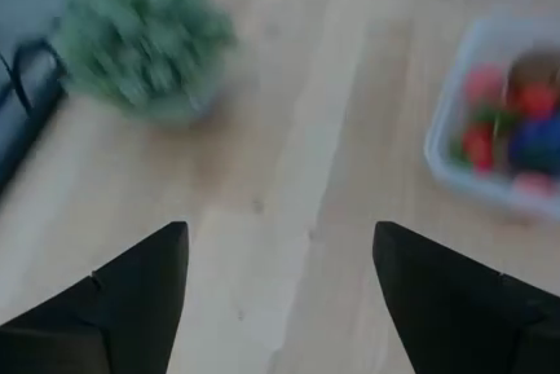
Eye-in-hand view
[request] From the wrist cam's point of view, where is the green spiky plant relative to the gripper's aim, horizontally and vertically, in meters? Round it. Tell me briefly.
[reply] Jog 0.09 m left and 0.04 m up.
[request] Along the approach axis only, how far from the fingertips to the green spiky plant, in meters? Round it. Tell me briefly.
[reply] Something like 0.23 m.
